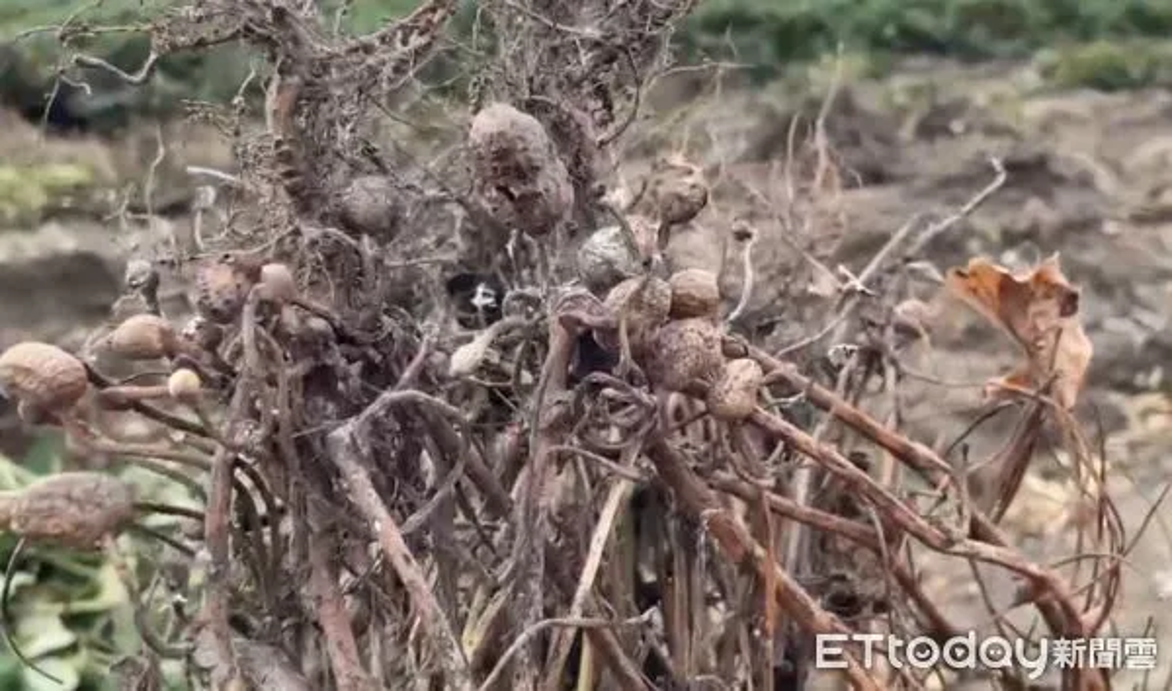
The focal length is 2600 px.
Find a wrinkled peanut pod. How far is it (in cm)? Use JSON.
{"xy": [520, 170], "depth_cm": 55.4}
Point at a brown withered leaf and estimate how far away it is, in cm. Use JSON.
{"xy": [1032, 321], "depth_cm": 70.8}
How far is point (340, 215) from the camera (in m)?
0.583
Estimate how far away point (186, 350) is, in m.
0.571
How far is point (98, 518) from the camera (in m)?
0.538
